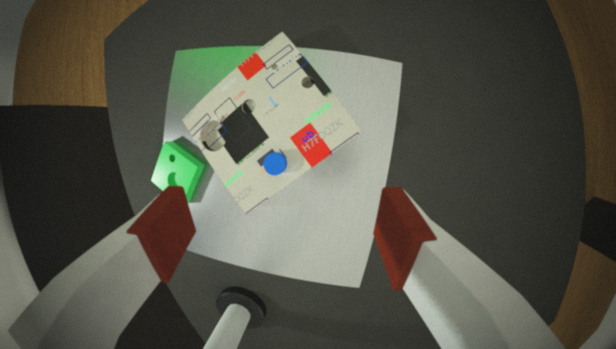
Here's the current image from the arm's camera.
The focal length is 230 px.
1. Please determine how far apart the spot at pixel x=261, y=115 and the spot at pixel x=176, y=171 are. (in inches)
Around 6.3 inches.
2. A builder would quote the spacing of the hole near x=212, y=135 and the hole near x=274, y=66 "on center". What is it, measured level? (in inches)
Around 4.5 inches.
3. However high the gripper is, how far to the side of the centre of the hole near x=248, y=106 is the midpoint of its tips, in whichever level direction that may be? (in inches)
Around 4.1 inches.
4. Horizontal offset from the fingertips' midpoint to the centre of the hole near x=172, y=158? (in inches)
Around 8.3 inches.
